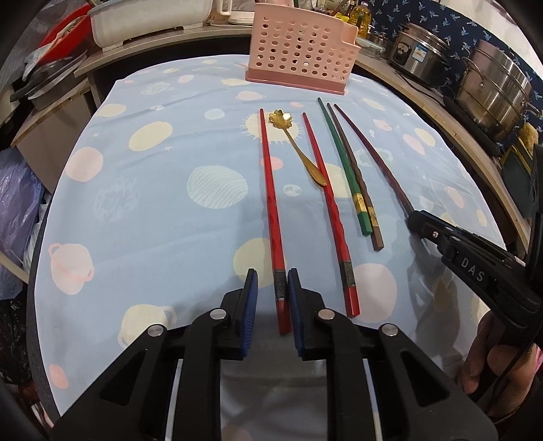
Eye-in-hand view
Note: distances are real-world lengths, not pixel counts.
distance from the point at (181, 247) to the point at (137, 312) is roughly 2.1 inches
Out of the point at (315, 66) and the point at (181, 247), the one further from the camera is the point at (315, 66).
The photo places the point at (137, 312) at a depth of 4.0 inches.
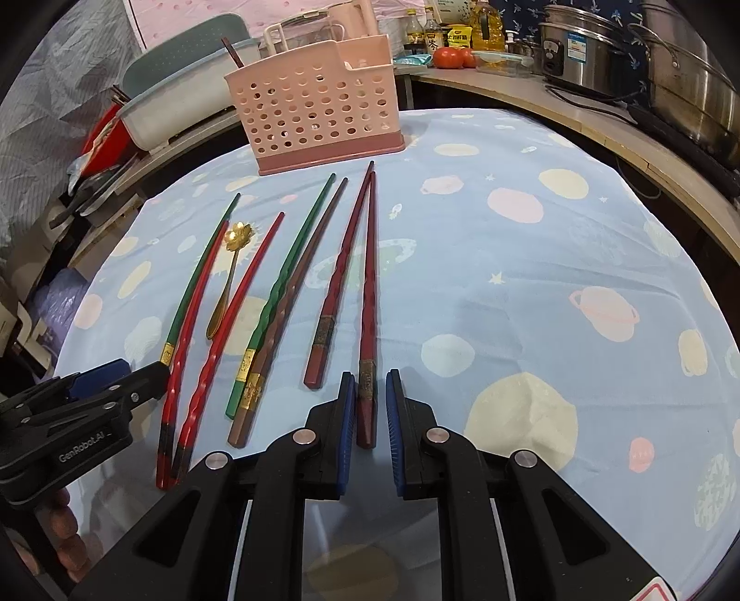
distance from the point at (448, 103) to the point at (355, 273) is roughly 26.5 inches
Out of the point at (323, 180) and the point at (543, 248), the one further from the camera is the point at (323, 180).
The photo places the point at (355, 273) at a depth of 7.0 inches.
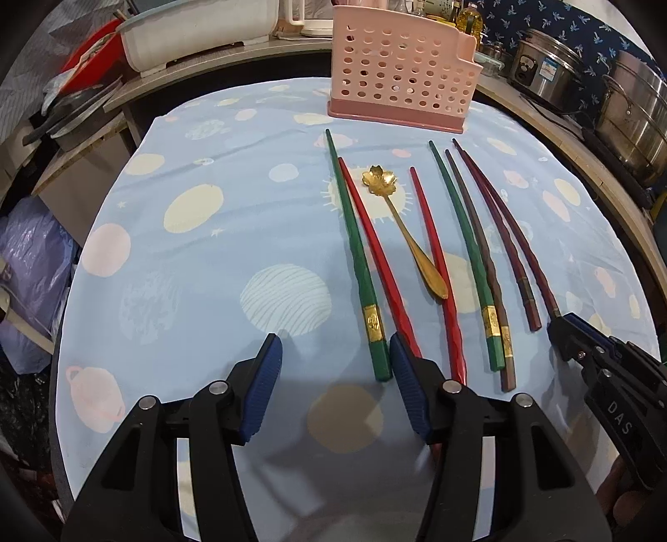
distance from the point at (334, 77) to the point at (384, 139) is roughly 3.9 inches
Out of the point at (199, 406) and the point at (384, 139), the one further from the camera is the point at (384, 139).
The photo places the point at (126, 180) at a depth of 7.4 inches.
